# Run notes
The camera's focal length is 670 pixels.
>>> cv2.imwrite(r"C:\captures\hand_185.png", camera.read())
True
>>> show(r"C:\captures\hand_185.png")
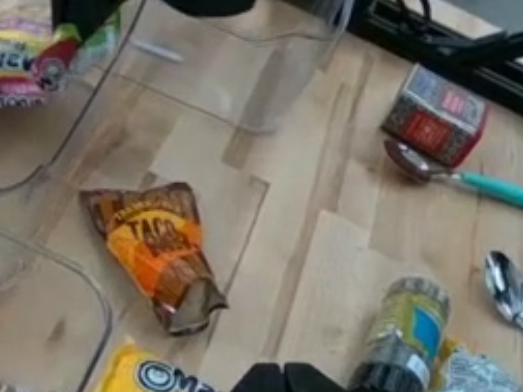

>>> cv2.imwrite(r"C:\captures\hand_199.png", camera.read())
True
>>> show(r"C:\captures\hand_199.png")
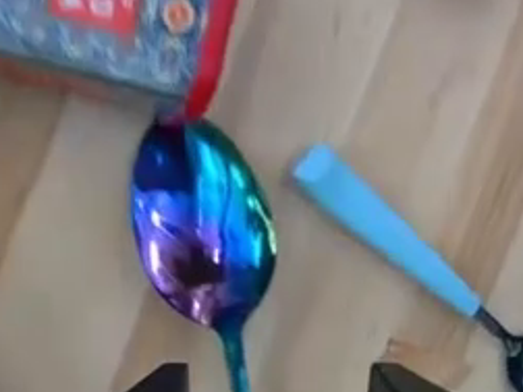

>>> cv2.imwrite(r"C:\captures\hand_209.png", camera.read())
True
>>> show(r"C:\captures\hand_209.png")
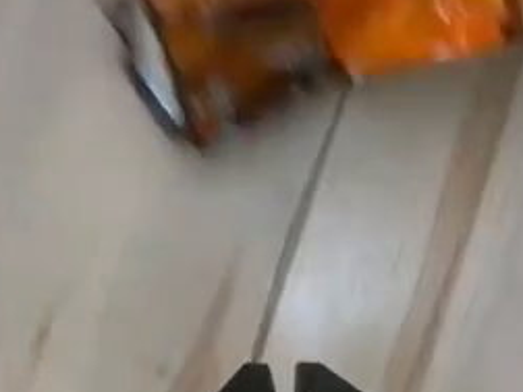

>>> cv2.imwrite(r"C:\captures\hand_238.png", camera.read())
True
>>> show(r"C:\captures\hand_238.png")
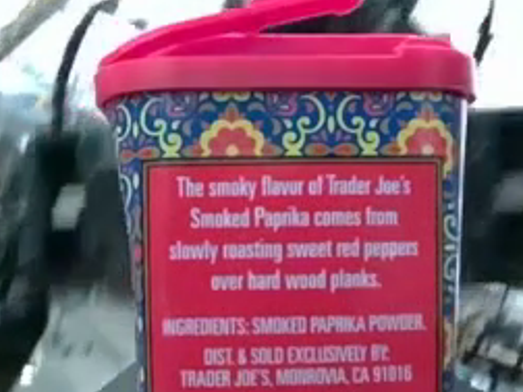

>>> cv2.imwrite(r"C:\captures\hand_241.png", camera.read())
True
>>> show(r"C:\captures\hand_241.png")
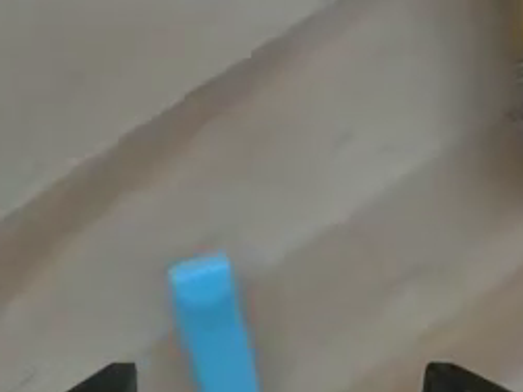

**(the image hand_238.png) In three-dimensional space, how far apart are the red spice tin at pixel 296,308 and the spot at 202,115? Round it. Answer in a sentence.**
The segment joining the red spice tin at pixel 296,308 and the spot at 202,115 has a length of 0.02 m.

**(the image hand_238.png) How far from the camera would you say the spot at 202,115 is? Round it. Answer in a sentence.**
The spot at 202,115 lies at roughly 0.07 m from the camera.

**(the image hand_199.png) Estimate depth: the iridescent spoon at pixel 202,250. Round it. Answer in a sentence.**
The distance from the camera to the iridescent spoon at pixel 202,250 is 0.19 m.

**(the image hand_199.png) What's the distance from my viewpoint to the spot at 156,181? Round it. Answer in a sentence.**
Looking through the camera, the spot at 156,181 is about 0.20 m away.

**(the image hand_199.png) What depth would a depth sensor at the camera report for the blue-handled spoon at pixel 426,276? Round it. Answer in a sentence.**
The range from the camera to the blue-handled spoon at pixel 426,276 is 0.24 m.

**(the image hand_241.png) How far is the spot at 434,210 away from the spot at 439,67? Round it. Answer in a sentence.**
The vector from the spot at 434,210 to the spot at 439,67 has a length of 0.04 m.

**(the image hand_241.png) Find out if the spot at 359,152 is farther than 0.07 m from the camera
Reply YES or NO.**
YES

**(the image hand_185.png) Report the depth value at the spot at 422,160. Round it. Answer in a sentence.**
The spot at 422,160 lies at roughly 0.62 m from the camera.

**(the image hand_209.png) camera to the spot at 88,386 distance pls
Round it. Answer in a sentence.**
The depth of the spot at 88,386 is 0.17 m.

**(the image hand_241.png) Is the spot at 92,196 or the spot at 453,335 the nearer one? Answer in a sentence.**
Checking the spot at 92,196 against the spot at 453,335, the one with less depth is the spot at 92,196.

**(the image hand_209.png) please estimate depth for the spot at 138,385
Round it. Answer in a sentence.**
In camera coordinates, the spot at 138,385 has a depth of 0.17 m.

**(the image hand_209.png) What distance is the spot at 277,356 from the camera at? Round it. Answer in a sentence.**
The picture puts the spot at 277,356 at a depth of 0.17 m.

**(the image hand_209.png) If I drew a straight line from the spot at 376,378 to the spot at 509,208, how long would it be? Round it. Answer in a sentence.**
In the real scene, the spot at 376,378 and the spot at 509,208 are separated by 0.06 m, point to point.

